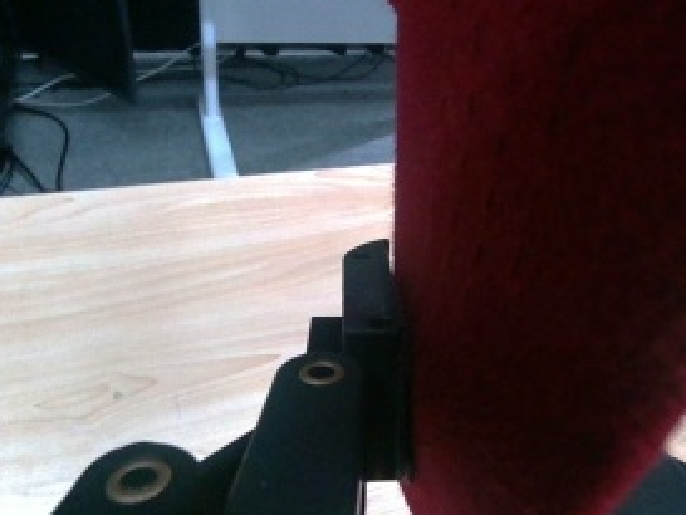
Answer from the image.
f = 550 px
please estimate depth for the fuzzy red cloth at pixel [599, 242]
0.05 meters.
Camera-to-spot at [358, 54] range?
2.22 meters.
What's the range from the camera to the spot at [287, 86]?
1.93 meters.
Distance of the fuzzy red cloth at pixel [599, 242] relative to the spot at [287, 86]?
1.98 meters.
